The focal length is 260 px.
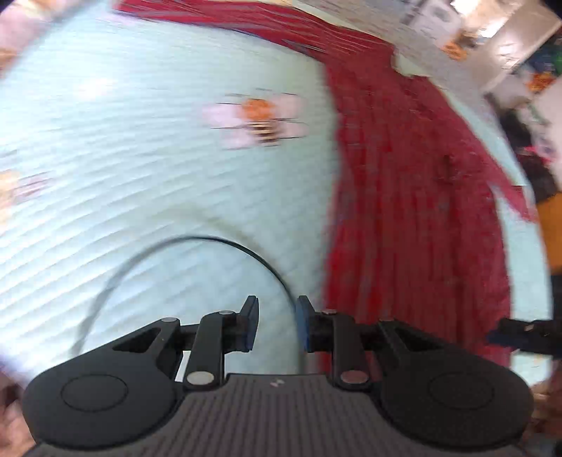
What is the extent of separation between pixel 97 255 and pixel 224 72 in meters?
0.300

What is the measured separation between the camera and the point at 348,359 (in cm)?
6.9

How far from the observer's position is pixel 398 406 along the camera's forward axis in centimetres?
4.6

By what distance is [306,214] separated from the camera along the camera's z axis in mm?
285

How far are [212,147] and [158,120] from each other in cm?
7.6

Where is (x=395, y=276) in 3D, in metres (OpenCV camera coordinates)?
(0.140, 0.045, 0.288)

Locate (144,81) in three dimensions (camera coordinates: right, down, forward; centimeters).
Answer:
(-18.0, -21.3, 27.4)

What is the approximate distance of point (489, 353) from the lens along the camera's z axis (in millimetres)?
304

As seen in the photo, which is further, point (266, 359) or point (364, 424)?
point (266, 359)

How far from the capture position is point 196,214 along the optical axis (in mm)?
244

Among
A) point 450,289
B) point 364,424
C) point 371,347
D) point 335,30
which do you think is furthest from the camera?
point 335,30

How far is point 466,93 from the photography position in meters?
0.798

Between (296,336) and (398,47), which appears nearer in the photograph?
(296,336)

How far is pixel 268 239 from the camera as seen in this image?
26.0cm

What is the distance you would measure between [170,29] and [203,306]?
0.462m

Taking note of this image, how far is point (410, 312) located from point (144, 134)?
0.372 m

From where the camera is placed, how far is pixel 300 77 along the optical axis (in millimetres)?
373

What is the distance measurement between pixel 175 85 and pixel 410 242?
377mm

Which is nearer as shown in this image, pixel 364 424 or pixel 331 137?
pixel 364 424

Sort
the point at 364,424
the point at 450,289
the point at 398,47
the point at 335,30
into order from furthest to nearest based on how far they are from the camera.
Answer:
the point at 398,47
the point at 335,30
the point at 450,289
the point at 364,424

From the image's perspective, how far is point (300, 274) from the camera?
25.7 centimetres

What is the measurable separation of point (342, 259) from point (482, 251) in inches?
12.54

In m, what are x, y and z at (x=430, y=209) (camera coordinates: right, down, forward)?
(0.233, -0.045, 0.351)
